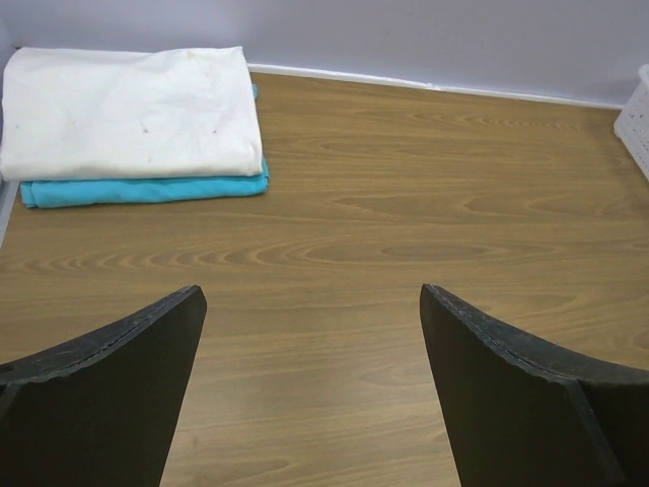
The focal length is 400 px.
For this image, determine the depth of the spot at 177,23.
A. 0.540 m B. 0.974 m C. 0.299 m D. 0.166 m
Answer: A
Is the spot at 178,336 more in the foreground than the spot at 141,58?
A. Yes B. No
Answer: A
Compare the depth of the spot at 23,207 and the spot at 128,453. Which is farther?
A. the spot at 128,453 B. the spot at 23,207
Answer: B
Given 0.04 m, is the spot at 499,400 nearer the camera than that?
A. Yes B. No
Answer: B
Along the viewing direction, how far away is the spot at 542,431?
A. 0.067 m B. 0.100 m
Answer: A
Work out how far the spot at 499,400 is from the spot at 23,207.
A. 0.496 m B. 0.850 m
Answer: A
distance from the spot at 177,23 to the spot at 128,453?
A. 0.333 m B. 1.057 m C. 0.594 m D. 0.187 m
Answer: C
